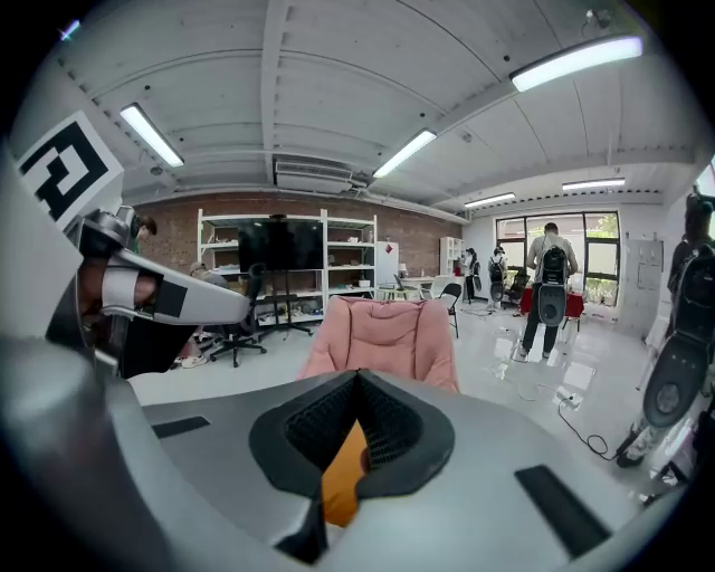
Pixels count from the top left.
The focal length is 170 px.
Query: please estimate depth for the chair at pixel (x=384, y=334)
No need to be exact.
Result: ~3 feet
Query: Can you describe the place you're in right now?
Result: I'm in a bright, open workspace with a glossy pale floor, a brick wall and long ceiling lights. There are white shelves and a large dark screen along the far wall, and big windows further to the right. Several people are around the room, some of them wearing dark equipment on their backs.
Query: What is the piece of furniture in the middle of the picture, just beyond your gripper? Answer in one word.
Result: Chair
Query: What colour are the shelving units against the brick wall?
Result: White
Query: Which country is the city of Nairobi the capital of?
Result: Nairobi is the capital of Kenya.
